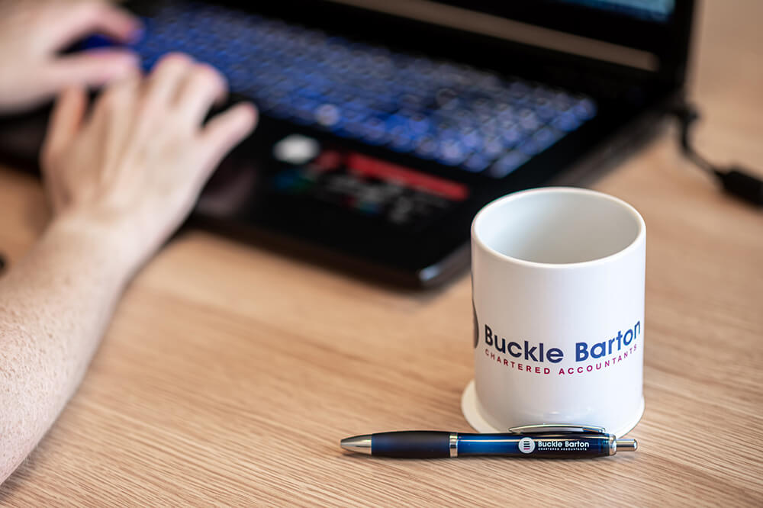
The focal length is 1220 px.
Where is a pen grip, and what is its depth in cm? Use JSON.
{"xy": [411, 444], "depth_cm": 59.6}
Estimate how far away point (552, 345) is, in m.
0.56
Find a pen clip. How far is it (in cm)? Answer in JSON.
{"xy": [556, 429], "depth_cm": 58.5}
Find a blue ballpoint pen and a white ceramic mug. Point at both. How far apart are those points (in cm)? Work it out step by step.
Blue ballpoint pen: pixel (494, 444), depth ≈ 58.8 cm
White ceramic mug: pixel (558, 311), depth ≈ 55.2 cm
Gap across the image ≈ 7.0 cm
Depth gap = 58.8 - 55.2 = 3.6 cm
Total distance = sqrt(gap across the image^2 + depth gap^2) = sqrt(7.0^2 + 3.6^2) = 7.9 cm
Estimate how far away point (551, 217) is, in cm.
60.4
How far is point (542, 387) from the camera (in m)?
0.57
